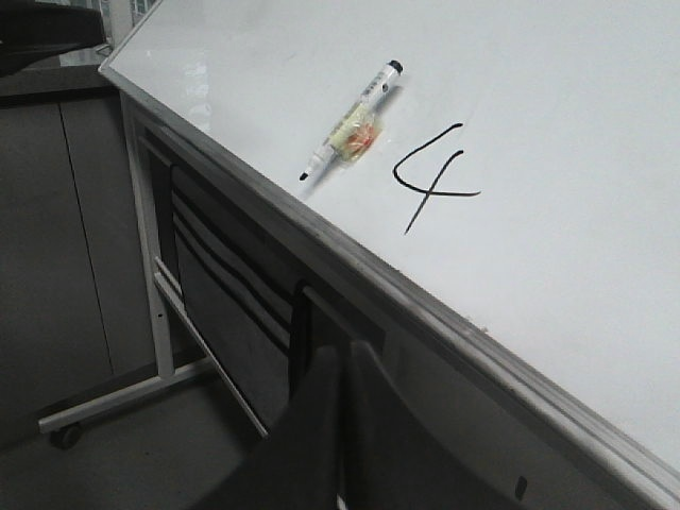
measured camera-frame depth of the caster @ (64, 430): 125.3 cm.
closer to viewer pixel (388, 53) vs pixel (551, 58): Pixel (551, 58).
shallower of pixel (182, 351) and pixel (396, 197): Pixel (396, 197).
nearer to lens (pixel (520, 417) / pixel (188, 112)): Pixel (520, 417).
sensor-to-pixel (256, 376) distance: 74.9 cm.
